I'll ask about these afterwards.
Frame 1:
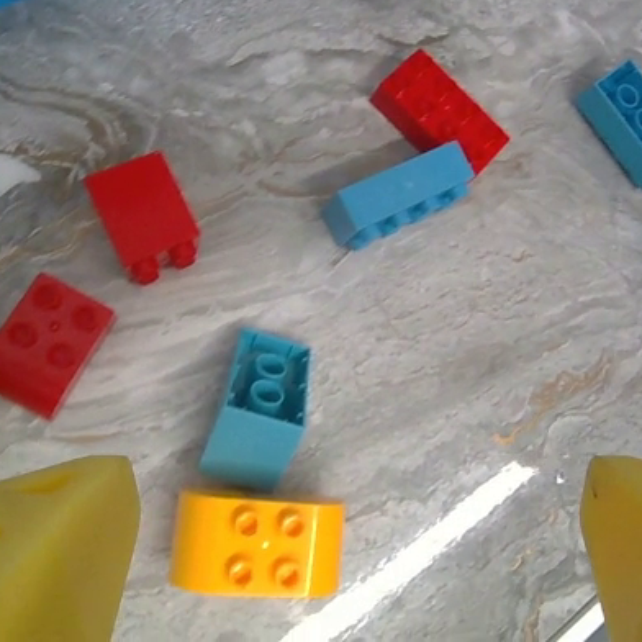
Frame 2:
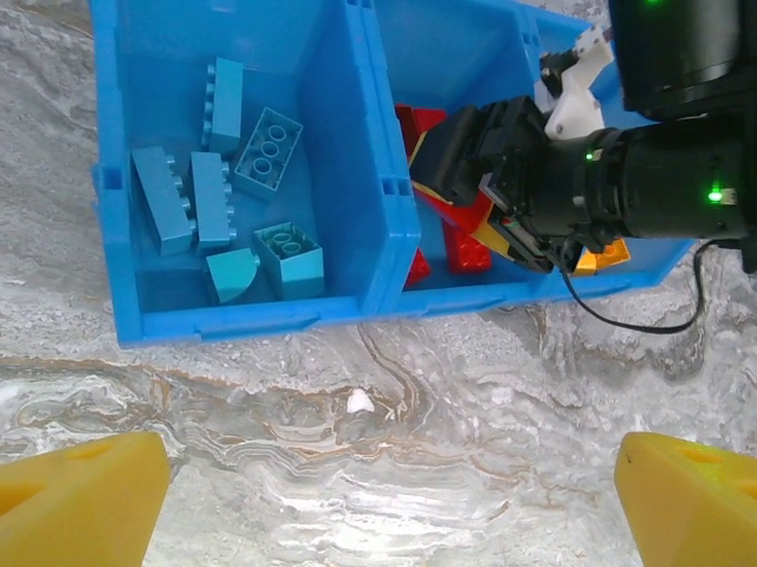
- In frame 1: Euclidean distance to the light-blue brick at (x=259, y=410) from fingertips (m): 0.16
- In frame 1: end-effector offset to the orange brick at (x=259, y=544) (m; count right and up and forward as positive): (-0.03, -0.12, 0.09)
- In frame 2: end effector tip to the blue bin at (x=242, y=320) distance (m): 0.20
